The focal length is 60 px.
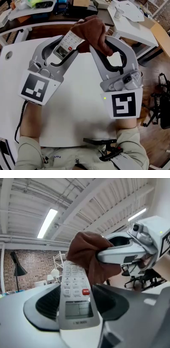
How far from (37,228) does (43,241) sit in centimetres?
60.7

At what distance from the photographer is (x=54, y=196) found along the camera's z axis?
104.6cm

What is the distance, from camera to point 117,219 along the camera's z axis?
3247mm

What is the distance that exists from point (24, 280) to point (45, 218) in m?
2.12

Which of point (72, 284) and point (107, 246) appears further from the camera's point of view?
point (107, 246)

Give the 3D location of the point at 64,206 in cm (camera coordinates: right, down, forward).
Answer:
(-59.4, -178.6, 150.3)

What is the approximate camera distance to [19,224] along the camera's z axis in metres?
1.24

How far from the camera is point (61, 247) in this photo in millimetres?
3365

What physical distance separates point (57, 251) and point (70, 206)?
7.334 ft

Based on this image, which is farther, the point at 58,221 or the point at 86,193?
the point at 58,221

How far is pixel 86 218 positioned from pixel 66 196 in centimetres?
138.0

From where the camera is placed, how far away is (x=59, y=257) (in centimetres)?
267.2

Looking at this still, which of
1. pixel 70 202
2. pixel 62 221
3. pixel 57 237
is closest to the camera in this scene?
pixel 70 202

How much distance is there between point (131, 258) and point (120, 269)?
35 millimetres

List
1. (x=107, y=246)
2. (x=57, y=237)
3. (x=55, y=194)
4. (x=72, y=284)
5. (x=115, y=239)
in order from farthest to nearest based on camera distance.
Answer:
1. (x=57, y=237)
2. (x=55, y=194)
3. (x=115, y=239)
4. (x=107, y=246)
5. (x=72, y=284)

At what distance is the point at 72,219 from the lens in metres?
2.20

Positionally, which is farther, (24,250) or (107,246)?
(24,250)

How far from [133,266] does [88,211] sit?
2.77 metres

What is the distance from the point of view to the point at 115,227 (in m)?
3.78

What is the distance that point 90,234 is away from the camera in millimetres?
117

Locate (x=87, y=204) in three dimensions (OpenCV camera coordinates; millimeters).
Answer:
(152, -2017, 1694)

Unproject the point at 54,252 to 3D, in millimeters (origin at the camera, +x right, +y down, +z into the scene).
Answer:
(-1522, -530, 2950)

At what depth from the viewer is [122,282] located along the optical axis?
221.4 cm
